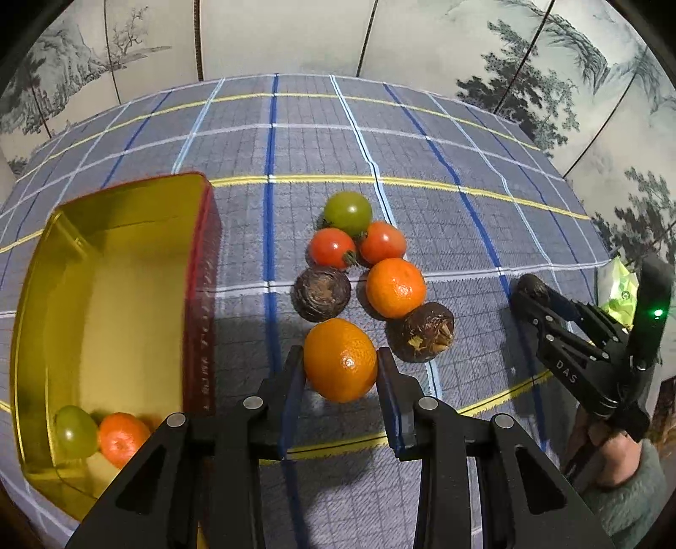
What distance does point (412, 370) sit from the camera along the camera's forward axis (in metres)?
0.16

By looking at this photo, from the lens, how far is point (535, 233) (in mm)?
262

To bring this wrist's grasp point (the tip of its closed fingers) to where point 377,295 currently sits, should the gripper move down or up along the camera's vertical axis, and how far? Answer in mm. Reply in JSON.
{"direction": "up", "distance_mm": 29}

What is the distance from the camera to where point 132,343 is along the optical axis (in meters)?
0.14

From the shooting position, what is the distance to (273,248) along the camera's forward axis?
18.8cm

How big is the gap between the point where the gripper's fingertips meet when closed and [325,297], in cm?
3.7

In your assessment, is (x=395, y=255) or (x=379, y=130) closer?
(x=395, y=255)

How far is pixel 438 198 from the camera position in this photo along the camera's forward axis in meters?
0.25

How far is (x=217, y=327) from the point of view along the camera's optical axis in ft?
0.51

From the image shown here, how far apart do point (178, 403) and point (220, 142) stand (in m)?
0.26

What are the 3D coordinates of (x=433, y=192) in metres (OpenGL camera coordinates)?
(0.101, 0.098, -0.250)

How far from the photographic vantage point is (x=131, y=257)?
16.1 centimetres

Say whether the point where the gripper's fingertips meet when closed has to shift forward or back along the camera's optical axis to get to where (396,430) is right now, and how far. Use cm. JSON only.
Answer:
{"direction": "back", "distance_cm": 6.3}

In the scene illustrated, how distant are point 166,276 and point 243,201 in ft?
0.29

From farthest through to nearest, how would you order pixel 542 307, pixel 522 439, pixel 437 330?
1. pixel 542 307
2. pixel 437 330
3. pixel 522 439

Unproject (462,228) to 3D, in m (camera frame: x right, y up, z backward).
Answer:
(0.123, 0.057, -0.234)

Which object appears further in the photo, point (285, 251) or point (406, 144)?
point (406, 144)

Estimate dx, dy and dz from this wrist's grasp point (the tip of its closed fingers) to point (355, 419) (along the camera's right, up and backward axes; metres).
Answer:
(0.011, -0.047, -0.013)

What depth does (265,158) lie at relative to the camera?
9.17 inches

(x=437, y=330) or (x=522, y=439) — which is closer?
(x=522, y=439)

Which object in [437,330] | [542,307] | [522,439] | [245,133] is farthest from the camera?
[245,133]

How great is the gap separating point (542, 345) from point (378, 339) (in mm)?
124

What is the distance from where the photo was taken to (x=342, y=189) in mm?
227

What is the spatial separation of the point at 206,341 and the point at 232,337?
0.072 ft

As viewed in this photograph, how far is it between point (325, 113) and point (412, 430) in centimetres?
35.8

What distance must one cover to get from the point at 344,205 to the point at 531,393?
0.22m

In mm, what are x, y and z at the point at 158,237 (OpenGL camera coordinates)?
(-148, 40, -173)
